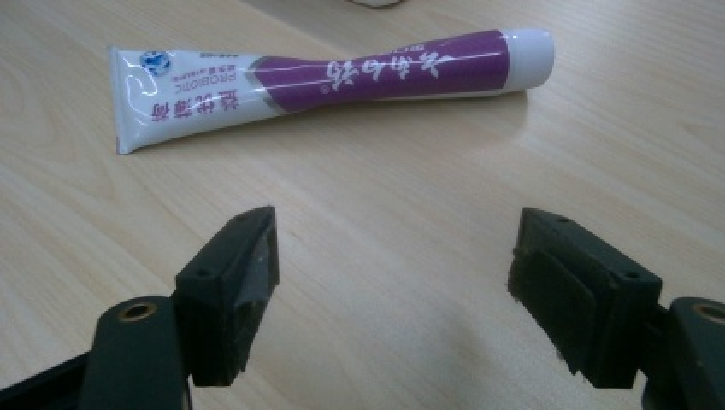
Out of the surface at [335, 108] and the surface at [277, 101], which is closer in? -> The surface at [277, 101]
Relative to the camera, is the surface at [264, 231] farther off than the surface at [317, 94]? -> Nope
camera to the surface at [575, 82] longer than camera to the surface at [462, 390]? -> Yep
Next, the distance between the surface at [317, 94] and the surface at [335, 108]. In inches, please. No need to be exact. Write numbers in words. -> One inch
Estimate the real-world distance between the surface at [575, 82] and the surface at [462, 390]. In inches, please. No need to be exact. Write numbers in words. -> Seven inches
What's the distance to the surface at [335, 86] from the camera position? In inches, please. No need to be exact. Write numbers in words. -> Six inches
